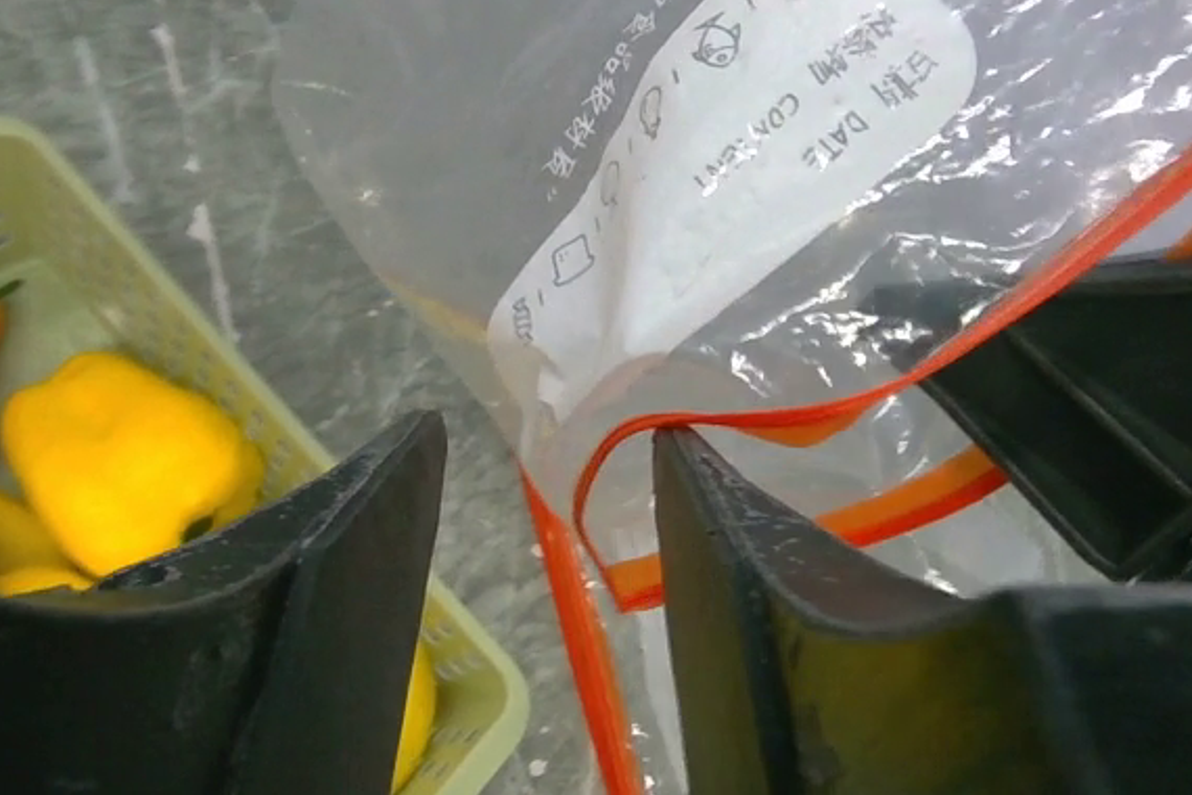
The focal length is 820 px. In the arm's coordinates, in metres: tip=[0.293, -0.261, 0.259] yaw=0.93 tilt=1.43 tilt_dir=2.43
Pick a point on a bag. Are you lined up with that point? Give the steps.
Bag: at (854, 116)
Going straight down, the gripper lands at: (335, 652)
Offset right in the picture ≈ 0.026 m
Offset up in the picture ≈ 0.046 m
Picture right, in the arm's axes = (cos(yaw), sin(yaw)) = (cos(0.93), sin(0.93)) = (0.598, 0.802)
Picture up, in the arm's axes = (-sin(yaw), cos(yaw)) = (-0.802, 0.598)
Move = offset right × picture right + offset up × picture up = 0.026 × (0.598, 0.802) + 0.046 × (-0.802, 0.598) = (-0.021, 0.048) m
Goal = tip + move = (0.293, -0.261) + (-0.021, 0.048) = (0.272, -0.213) m
Distance to move = √((-0.021)² + 0.048²) = 0.052 m
Lined up (within 0.02 m)? 0.052 ≥ 0.02, so no
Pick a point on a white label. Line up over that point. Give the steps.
White label: at (820, 67)
Going straight down, the gripper lands at: (335, 652)
Offset right in the picture ≈ 0.019 m
Offset up in the picture ≈ 0.053 m
Picture right, in the arm's axes = (cos(yaw), sin(yaw)) = (cos(0.93), sin(0.93)) = (0.598, 0.802)
Picture up, in the arm's axes = (-sin(yaw), cos(yaw)) = (-0.802, 0.598)
Move = offset right × picture right + offset up × picture up = 0.019 × (0.598, 0.802) + 0.053 × (-0.802, 0.598) = (-0.031, 0.047) m
Goal = tip + move = (0.293, -0.261) + (-0.031, 0.047) = (0.262, -0.214) m
Distance to move = √((-0.031)² + 0.047²) = 0.056 m
Lined up before the move (within 0.02 m)? 0.056 ≥ 0.02, so no
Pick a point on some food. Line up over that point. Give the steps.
Food: at (124, 457)
Going straight down, the gripper lands at: (335, 652)
Offset right in the picture ≈ -0.091 m
Offset up in the picture ≈ 0.045 m
Picture right, in the arm's axes = (cos(yaw), sin(yaw)) = (cos(0.93), sin(0.93)) = (0.598, 0.802)
Picture up, in the arm's axes = (-sin(yaw), cos(yaw)) = (-0.802, 0.598)
Move = offset right × picture right + offset up × picture up = -0.091 × (0.598, 0.802) + 0.045 × (-0.802, 0.598) = (-0.091, -0.046) m
Goal = tip + move = (0.293, -0.261) + (-0.091, -0.046) = (0.202, -0.307) m
Distance to move = √((-0.091)² + (-0.046)²) = 0.102 m
Lined up before the move (within 0.02 m)? 0.102 ≥ 0.02, so no
